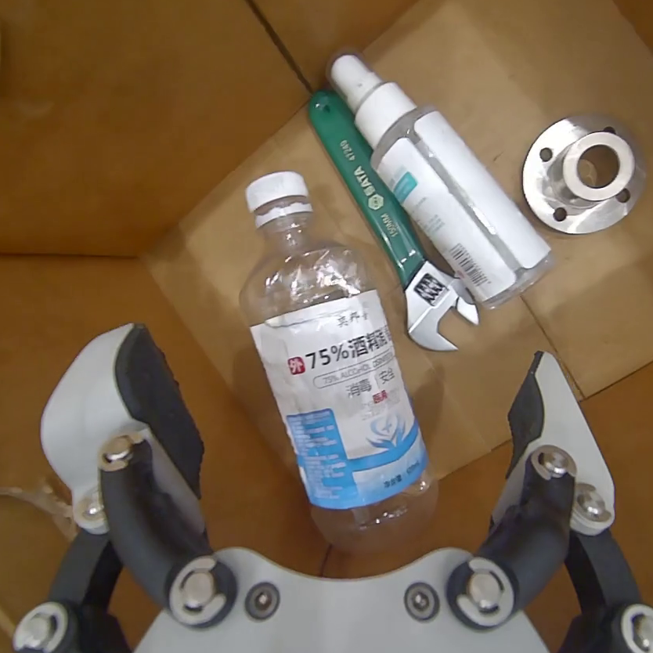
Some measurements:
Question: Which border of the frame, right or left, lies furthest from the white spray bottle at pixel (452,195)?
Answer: left

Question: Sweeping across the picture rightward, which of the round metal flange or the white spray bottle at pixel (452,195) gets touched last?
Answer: the round metal flange

